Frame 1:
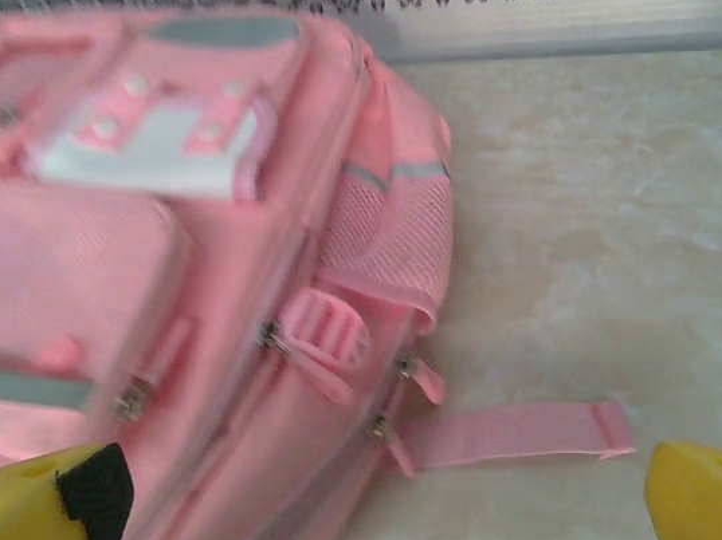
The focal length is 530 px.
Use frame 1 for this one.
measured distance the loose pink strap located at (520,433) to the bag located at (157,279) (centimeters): 17.7
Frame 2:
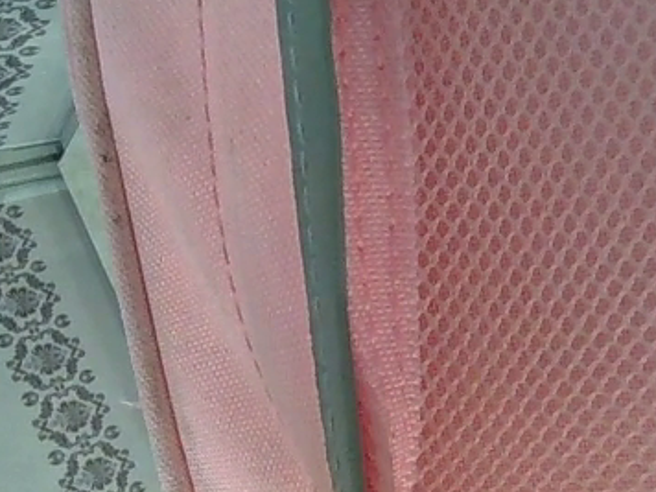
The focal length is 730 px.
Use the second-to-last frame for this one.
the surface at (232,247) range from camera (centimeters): 22.3
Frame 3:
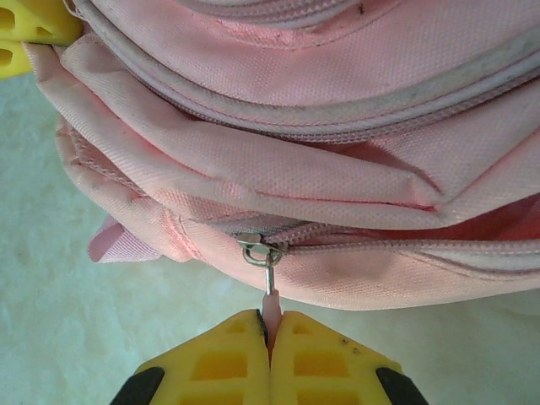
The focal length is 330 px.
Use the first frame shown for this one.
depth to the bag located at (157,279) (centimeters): 20.2
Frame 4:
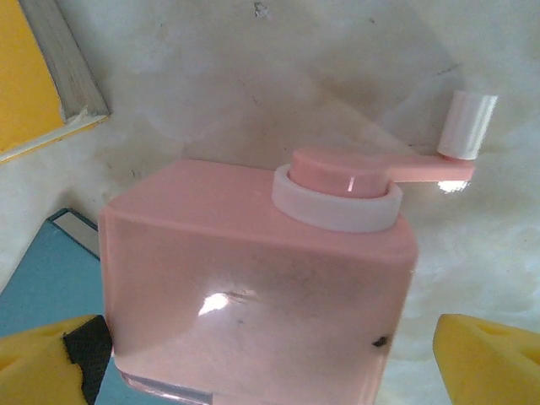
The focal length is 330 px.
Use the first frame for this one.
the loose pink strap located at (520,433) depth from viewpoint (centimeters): 25.0
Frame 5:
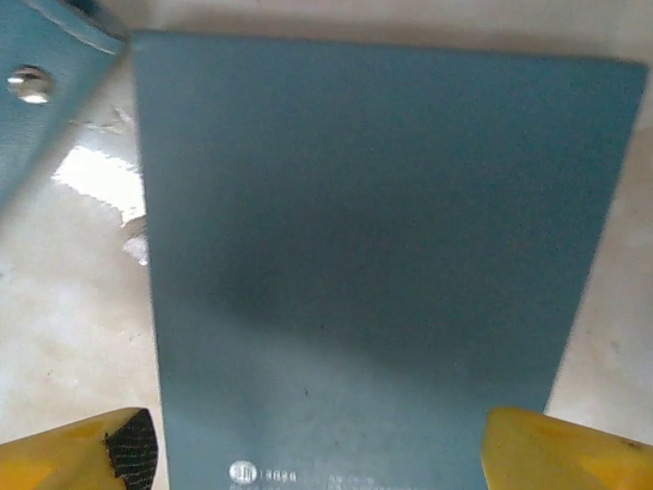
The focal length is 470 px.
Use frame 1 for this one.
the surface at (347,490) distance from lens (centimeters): 22.5
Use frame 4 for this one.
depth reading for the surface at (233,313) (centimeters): 8.3
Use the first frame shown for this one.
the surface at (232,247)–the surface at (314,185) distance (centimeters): 5.4
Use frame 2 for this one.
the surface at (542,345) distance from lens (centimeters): 10.0
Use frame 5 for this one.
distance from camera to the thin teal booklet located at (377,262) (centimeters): 9.7
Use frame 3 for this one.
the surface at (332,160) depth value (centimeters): 8.6
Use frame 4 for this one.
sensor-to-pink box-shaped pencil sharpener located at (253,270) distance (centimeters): 7.8
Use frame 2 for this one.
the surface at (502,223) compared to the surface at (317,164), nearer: surface at (317,164)
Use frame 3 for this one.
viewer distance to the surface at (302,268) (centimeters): 10.4
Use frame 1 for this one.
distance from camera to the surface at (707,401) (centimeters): 24.1
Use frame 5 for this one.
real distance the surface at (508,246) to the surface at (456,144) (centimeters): 2.4
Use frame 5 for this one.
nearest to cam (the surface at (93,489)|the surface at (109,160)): surface at (93,489)
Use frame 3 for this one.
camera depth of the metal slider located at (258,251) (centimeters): 10.0
